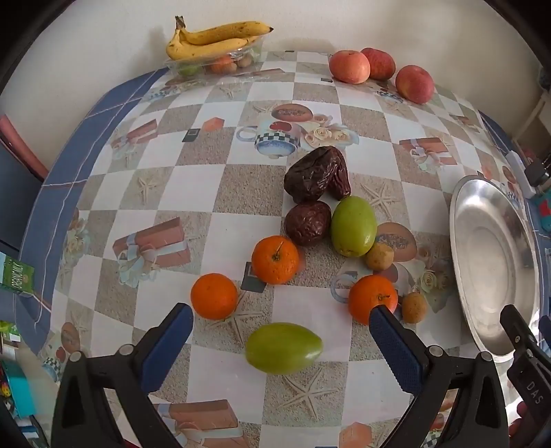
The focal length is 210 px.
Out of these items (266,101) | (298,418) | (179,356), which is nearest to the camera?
(298,418)

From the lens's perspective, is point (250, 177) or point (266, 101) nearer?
point (250, 177)

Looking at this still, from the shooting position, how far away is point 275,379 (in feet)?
0.458

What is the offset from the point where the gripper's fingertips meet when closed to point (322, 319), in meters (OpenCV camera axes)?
(0.034, 0.026, 0.025)

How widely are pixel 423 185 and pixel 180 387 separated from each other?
322 mm

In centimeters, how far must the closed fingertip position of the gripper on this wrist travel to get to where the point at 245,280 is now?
4.6

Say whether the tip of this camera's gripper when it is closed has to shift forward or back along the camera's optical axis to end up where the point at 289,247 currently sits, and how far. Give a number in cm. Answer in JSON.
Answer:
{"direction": "forward", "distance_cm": 2.0}

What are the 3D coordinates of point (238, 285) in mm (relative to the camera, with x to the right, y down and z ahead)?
(-32, 35, 166)

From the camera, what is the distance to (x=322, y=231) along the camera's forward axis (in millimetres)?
156

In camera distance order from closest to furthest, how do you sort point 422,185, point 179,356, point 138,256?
1. point 179,356
2. point 138,256
3. point 422,185

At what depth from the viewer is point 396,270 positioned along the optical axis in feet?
0.548

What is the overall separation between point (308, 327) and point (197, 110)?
0.303 m

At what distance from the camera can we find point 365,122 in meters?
0.226

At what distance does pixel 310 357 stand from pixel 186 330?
7.9 centimetres

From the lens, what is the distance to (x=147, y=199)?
0.648 ft

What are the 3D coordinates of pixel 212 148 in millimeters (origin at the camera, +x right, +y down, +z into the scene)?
(-76, -108, 217)

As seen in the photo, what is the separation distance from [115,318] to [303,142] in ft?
0.898

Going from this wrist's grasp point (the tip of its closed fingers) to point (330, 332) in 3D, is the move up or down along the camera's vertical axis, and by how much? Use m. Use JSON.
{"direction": "down", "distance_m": 0.036}

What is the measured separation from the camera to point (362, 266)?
169 mm

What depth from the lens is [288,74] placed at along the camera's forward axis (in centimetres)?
27.6

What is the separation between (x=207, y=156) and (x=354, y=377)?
25.9cm

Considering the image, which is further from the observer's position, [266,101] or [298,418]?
[266,101]

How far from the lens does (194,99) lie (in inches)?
10.03

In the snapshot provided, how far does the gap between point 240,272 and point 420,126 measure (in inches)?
12.29

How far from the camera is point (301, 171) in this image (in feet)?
0.537

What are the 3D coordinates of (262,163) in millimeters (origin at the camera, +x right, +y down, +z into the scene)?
(-17, -82, 208)

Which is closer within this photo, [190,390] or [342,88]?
[190,390]
